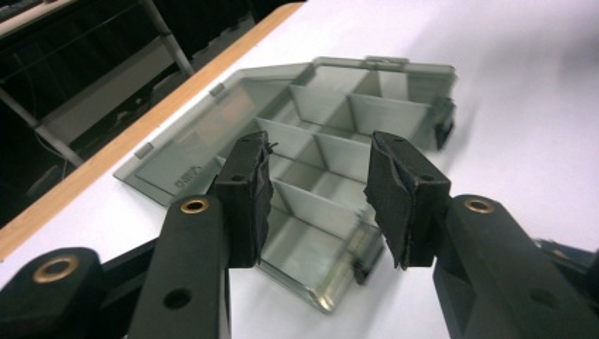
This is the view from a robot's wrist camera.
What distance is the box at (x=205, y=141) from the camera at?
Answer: about 12.9 in
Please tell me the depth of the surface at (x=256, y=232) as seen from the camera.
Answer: about 3.4 in
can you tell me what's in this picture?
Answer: a black two-fingered gripper is held over a white table with an open, see-through grey box split into compartments.
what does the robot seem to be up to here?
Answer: reaching toward a compartment box
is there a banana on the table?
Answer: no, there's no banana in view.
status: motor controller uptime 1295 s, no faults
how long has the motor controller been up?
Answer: it's been up for 1295 s.
